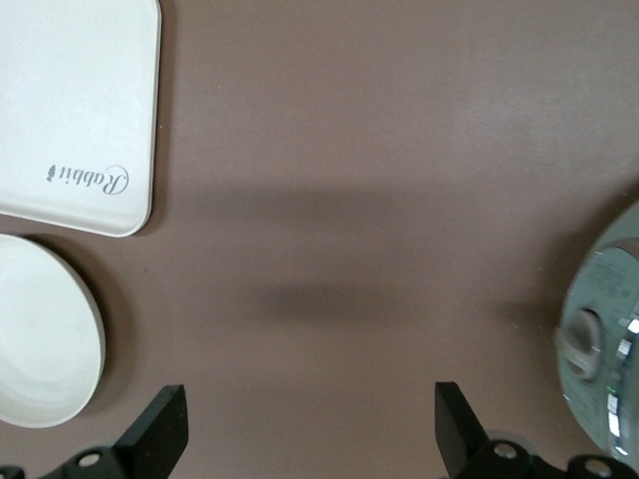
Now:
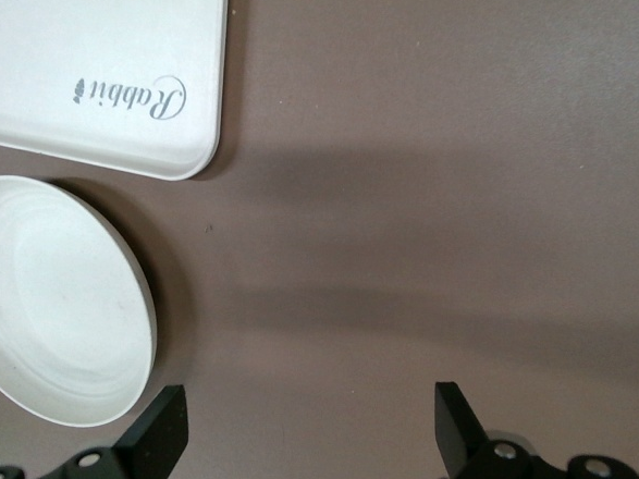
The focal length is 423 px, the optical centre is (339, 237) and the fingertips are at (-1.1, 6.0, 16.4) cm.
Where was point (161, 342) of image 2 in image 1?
[109, 357]
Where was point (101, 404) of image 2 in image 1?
[58, 408]
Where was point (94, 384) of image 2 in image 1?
[53, 393]
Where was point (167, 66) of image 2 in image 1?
[115, 159]
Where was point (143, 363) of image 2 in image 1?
[93, 374]
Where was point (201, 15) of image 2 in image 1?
[138, 126]
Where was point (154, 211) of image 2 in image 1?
[104, 258]
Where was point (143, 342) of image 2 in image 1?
[94, 357]
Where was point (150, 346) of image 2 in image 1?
[100, 361]
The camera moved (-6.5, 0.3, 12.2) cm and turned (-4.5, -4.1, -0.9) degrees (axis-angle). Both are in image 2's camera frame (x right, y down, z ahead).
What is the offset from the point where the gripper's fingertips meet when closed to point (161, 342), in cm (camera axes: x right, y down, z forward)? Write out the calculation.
In image 1: (109, 357)
Lens distortion: small
Without the rotation = (109, 357) rotated by (4.5, 4.1, 0.9) degrees = (149, 315)
Parallax in y = 315 − 342 = -27 px
Pixels from centre = 315 − 237 = 78 px
Depth = (focal length × move down − pixels from centre × move ahead) / parallax = (423 × 0.3 − 78 × 12.2) / (-27) = (126.9 − 951.6) / (-27) = -824.7 / (-27) = 30.5 cm
Right of the camera = (x − centre x) × depth / focal length = (161 − 339) × 30.5 / 423 = -12.8 cm
Down from the camera = (y − centre y) × depth / focal length = (342 − 237) × 30.5 / 423 = 7.6 cm
Offset = (right, down, depth) − fingertips = (-12.8, 7.6, 30.5) − (-1.1, 6.0, 16.4) = (-11.7, 1.6, 14.1) cm
Would closing now pinch that exact spot? no
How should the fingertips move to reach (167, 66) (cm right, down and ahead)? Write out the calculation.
In image 1: (115, 159)
Lens distortion: small
Without the rotation = (115, 159) rotated by (4.5, 4.1, 0.9) degrees = (150, 124)
Parallax in y = 124 − 66 = 58 px
Pixels from centre = 124 − 237 = -113 px
Depth = (focal length × move down − pixels from centre × move ahead) / parallax = (423 × 0.3 − (-113) × 12.2) / 58 = (126.9 − (-1378.6)) / 58 = 1505.5 / 58 = 26.0 cm
Right of the camera ≈ -10.7 cm
Down from the camera ≈ -10.6 cm
Offset = (right, down, depth) − fingertips = (-10.7, -10.6, 26.0) − (-1.1, 6.0, 16.4) = (-9.6, -16.6, 9.6) cm
Would closing now pinch that exact spot? no
